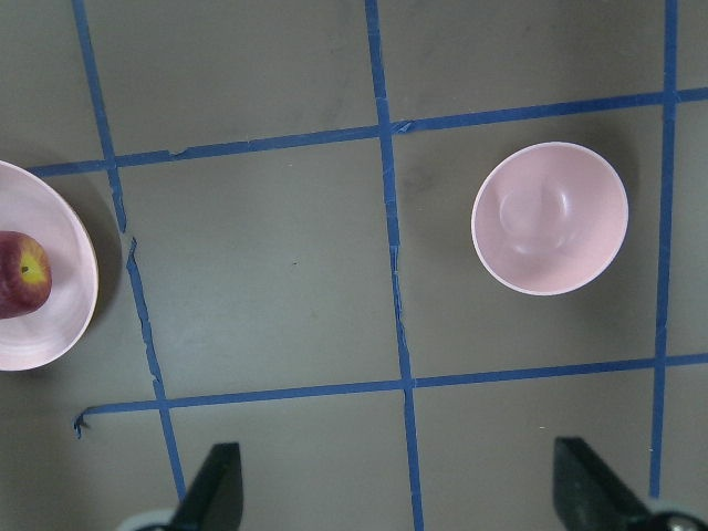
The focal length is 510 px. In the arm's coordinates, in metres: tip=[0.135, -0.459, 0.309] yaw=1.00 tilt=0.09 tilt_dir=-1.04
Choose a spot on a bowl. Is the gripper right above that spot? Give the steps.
Bowl: at (551, 209)
Spot straight below the gripper: (385, 269)
Offset right in the image ~ 0.143 m
Offset up in the image ~ 0.053 m
Image right, in the arm's axes = (cos(yaw), sin(yaw)) = (cos(1.00), sin(1.00)) = (0.540, 0.841)
Image up, in the arm's axes = (-sin(yaw), cos(yaw)) = (-0.841, 0.540)
Move = offset right * image right + offset up * image up = 0.143 * (0.540, 0.841) + 0.053 * (-0.841, 0.540) = (0.033, 0.149) m
New position = tip + move = (0.135, -0.459) + (0.033, 0.149) = (0.168, -0.310) m
Length of the move = sqrt(0.033**2 + 0.149**2) = 0.153 m
Lined up (within 0.02 m)? 0.153 >= 0.02, so no
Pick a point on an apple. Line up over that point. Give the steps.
Apple: at (25, 271)
Spot straight below the gripper: (385, 269)
Offset right in the image ~ -0.301 m
Offset up in the image ~ 0.011 m
Image right, in the arm's axes = (cos(yaw), sin(yaw)) = (cos(1.00), sin(1.00)) = (0.540, 0.841)
Image up, in the arm's axes = (-sin(yaw), cos(yaw)) = (-0.841, 0.540)
Move = offset right * image right + offset up * image up = -0.301 * (0.540, 0.841) + 0.011 * (-0.841, 0.540) = (-0.172, -0.247) m
New position = tip + move = (0.135, -0.459) + (-0.172, -0.247) = (-0.037, -0.706) m
Length of the move = sqrt((-0.172)**2 + (-0.247)**2) = 0.301 m
Lined up to begin with (within 0.02 m)? 0.301 >= 0.02, so no
